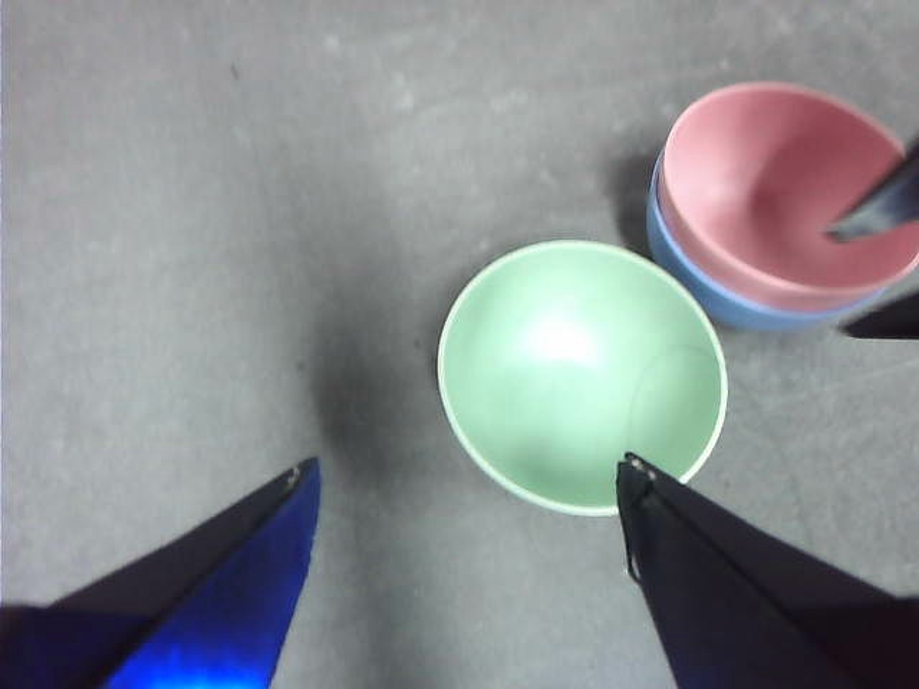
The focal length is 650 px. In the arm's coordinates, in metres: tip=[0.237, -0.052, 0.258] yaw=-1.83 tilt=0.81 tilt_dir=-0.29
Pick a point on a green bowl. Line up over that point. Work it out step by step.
Green bowl: at (579, 358)
Where the gripper would land: (460, 596)
Error right in the picture: about 0.075 m
Error up in the picture: about 0.139 m
Picture right, in the arm's axes = (cos(yaw), sin(yaw)) = (cos(-1.83), sin(-1.83)) = (-0.256, -0.967)
Picture up, in the arm's axes = (-sin(yaw), cos(yaw)) = (0.967, -0.256)
Move = error right * picture right + error up * picture up = 0.075 * (-0.256, -0.967) + 0.139 * (0.967, -0.256) = (0.115, -0.108) m
New position = tip + move = (0.237, -0.052) + (0.115, -0.108) = (0.352, -0.160) m
Length of the move = sqrt(0.115^2 + (-0.108)^2) = 0.158 m
Lined up to begin with (within 0.02 m)? 0.158 >= 0.02, so no
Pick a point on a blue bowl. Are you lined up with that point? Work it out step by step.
Blue bowl: at (722, 305)
Where the gripper would land: (460, 596)
Error right in the picture: about 0.149 m
Error up in the picture: about 0.149 m
Picture right, in the arm's axes = (cos(yaw), sin(yaw)) = (cos(-1.83), sin(-1.83)) = (-0.256, -0.967)
Picture up, in the arm's axes = (-sin(yaw), cos(yaw)) = (0.967, -0.256)
Move = error right * picture right + error up * picture up = 0.149 * (-0.256, -0.967) + 0.149 * (0.967, -0.256) = (0.106, -0.182) m
New position = tip + move = (0.237, -0.052) + (0.106, -0.182) = (0.343, -0.234) m
Length of the move = sqrt(0.106^2 + (-0.182)^2) = 0.211 m
Lined up (within 0.02 m)? 0.211 >= 0.02, so no
